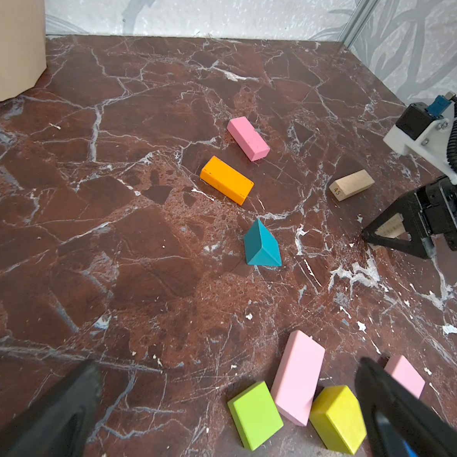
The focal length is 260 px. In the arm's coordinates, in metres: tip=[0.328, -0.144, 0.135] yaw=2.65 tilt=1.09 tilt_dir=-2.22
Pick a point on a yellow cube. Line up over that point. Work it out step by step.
Yellow cube: at (219, 175)
Going straight down, the gripper lands at: (175, 396)
Gap right in the image ~ 0.026 m
Gap up in the image ~ 0.199 m
Image right, in the arm's axes = (cos(yaw), sin(yaw)) = (cos(2.65), sin(2.65)) = (-0.882, 0.472)
Image up, in the arm's axes = (-sin(yaw), cos(yaw)) = (-0.472, -0.882)
Move = gap right * image right + gap up * image up = 0.026 * (-0.882, 0.472) + 0.199 * (-0.472, -0.882) = (-0.117, -0.163) m
Goal = tip + move = (0.328, -0.144) + (-0.117, -0.163) = (0.211, -0.307) m
Length of the move = sqrt((-0.117)**2 + (-0.163)**2) = 0.201 m
Already lined up (within 0.02 m)? 0.201 >= 0.02, so no
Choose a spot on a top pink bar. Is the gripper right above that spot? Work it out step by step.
Top pink bar: at (255, 148)
Going straight down, the gripper lands at: (175, 396)
Gap right in the image ~ 0.074 m
Gap up in the image ~ 0.258 m
Image right, in the arm's axes = (cos(yaw), sin(yaw)) = (cos(2.65), sin(2.65)) = (-0.882, 0.472)
Image up, in the arm's axes = (-sin(yaw), cos(yaw)) = (-0.472, -0.882)
Move = gap right * image right + gap up * image up = 0.074 * (-0.882, 0.472) + 0.258 * (-0.472, -0.882) = (-0.187, -0.193) m
Goal = tip + move = (0.328, -0.144) + (-0.187, -0.193) = (0.141, -0.337) m
Length of the move = sqrt((-0.187)**2 + (-0.193)**2) = 0.269 m
Lined up (within 0.02 m)? 0.269 >= 0.02, so no
